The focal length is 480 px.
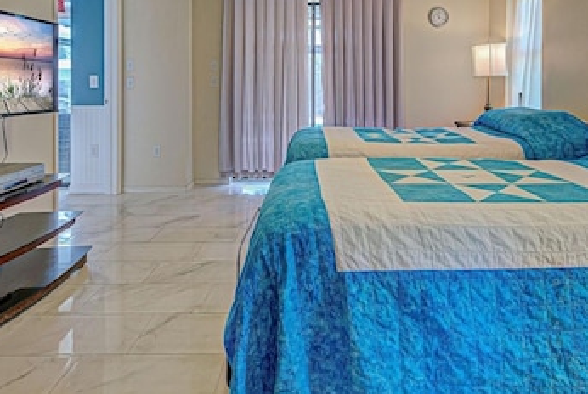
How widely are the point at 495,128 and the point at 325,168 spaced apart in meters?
1.87

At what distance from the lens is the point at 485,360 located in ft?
4.22

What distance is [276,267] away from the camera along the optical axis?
51.7 inches

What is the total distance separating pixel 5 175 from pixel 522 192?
2.43 m

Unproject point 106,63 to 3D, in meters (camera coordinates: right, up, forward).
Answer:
(-1.78, 1.31, 4.86)

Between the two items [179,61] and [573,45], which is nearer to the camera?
[573,45]

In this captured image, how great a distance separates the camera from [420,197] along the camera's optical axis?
1559 mm

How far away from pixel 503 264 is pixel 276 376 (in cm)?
66

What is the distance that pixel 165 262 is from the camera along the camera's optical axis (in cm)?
319

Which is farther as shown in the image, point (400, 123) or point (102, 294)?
point (400, 123)

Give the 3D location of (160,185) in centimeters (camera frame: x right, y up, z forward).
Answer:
(-130, 14, 513)

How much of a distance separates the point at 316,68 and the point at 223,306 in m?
3.17

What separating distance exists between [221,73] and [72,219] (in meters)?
2.47

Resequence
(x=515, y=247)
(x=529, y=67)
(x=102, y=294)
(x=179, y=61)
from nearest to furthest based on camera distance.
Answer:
(x=515, y=247) < (x=102, y=294) < (x=529, y=67) < (x=179, y=61)

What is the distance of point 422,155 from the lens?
2.74 meters

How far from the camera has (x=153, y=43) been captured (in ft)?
16.0

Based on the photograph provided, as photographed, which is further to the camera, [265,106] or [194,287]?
[265,106]

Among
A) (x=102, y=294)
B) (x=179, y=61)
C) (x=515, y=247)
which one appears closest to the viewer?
(x=515, y=247)

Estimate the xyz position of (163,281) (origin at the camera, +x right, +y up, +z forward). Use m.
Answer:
(-0.70, -0.45, 2.91)

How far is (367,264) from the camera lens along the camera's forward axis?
4.25 feet

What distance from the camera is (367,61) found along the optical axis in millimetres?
4815

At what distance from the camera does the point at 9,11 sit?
3262mm

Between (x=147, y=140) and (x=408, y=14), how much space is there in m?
2.97
